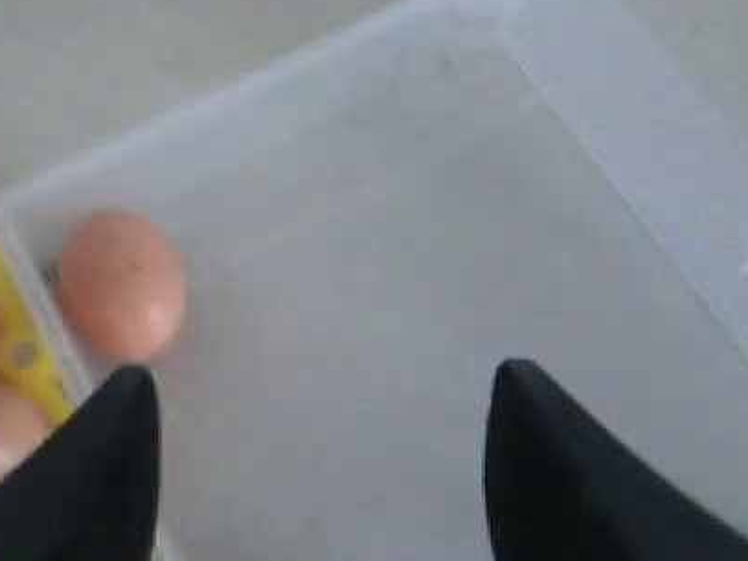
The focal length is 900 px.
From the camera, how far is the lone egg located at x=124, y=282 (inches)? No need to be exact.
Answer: 12 inches
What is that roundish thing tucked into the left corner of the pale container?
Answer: A pinkish-orange egg-shaped object
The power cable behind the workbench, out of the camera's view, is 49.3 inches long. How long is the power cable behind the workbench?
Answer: 49.3 inches
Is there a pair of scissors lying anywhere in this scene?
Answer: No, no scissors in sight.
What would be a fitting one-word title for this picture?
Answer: Gripper
